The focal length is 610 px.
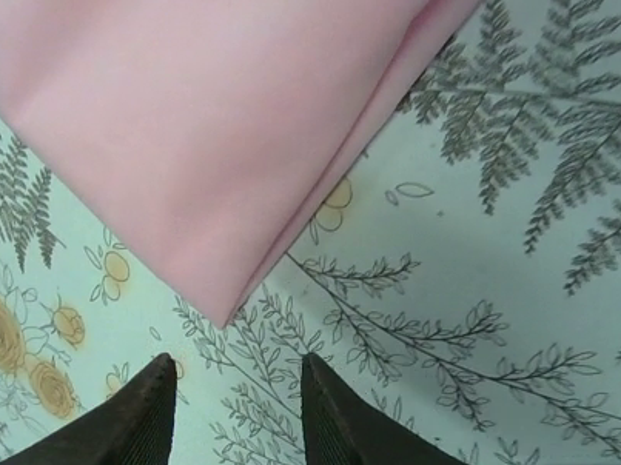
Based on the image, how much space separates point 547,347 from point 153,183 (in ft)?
0.372

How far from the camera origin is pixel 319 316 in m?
0.177

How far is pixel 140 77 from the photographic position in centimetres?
17.0

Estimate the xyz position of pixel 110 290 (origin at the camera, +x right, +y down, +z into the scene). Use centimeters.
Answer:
(-7.5, 2.2, 22.1)

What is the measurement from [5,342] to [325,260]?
0.588 ft

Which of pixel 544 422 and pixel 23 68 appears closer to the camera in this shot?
pixel 544 422

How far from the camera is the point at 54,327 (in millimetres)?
243

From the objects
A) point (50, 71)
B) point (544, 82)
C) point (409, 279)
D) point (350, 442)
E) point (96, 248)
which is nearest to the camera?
point (350, 442)

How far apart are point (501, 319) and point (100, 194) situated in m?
0.122

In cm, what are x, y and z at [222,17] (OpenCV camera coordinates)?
(-2.2, -5.3, 15.5)

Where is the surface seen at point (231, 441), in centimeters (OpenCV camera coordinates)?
(-2.7, 7.3, 20.5)

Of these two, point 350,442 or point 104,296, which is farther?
point 104,296

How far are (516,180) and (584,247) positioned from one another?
2.1cm

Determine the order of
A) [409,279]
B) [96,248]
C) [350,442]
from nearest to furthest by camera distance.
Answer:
1. [350,442]
2. [409,279]
3. [96,248]

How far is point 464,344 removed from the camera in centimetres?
15.8

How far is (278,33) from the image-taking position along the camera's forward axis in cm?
14.8

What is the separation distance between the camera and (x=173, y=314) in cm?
20.7

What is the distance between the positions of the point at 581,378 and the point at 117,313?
0.155 m

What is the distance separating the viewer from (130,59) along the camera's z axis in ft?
0.559

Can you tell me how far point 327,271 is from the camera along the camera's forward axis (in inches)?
6.80

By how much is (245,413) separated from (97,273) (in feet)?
0.256

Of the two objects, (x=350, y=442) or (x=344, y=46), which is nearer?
(x=350, y=442)

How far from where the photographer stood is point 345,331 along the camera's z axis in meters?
0.174
